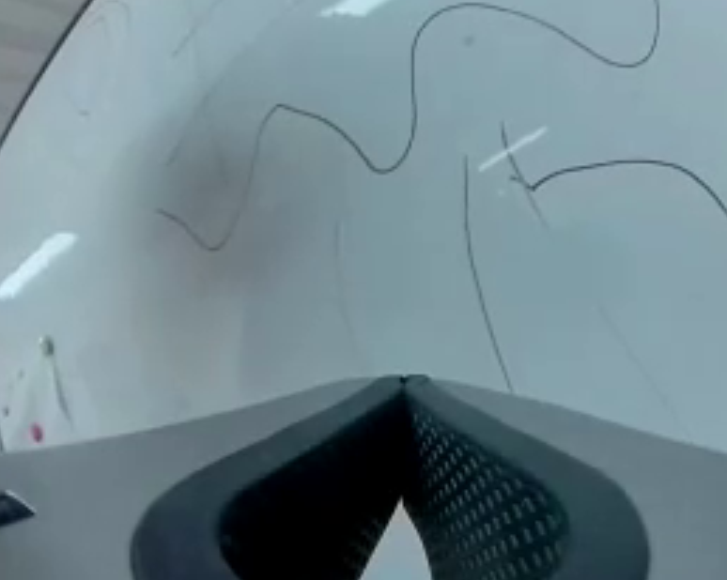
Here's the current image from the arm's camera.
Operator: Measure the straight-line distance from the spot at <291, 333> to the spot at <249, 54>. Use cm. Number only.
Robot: 22.9
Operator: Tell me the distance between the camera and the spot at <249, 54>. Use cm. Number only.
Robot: 31.4
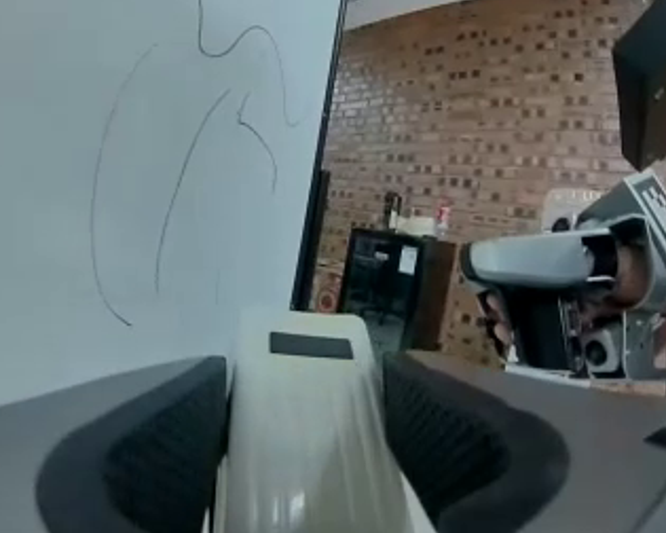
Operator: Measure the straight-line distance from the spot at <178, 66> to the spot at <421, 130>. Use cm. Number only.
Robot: 178.4
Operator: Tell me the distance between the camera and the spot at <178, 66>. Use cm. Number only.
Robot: 25.6
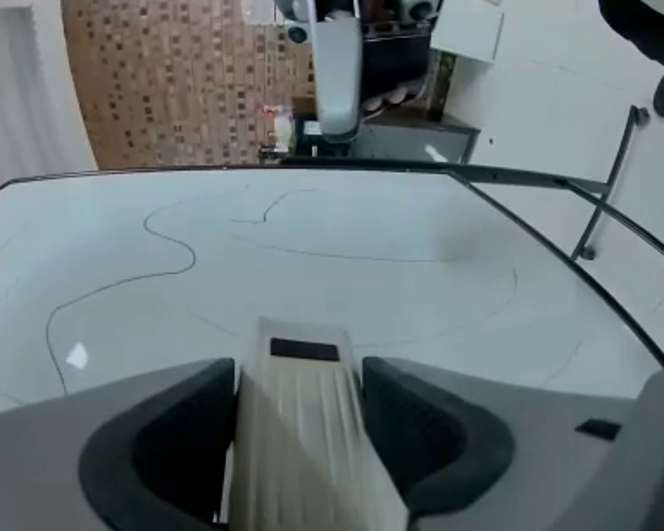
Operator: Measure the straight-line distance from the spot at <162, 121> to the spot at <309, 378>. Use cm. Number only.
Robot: 195.8
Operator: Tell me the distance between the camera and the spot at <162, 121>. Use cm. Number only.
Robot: 135.5
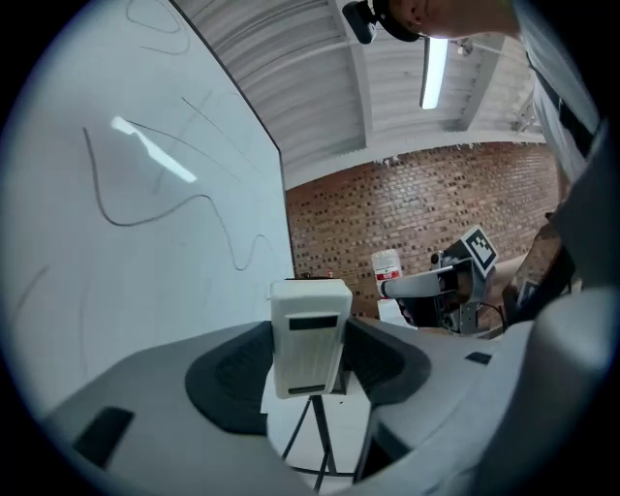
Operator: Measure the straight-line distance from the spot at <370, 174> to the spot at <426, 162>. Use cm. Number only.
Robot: 85.1
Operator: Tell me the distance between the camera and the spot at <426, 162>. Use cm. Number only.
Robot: 156.5
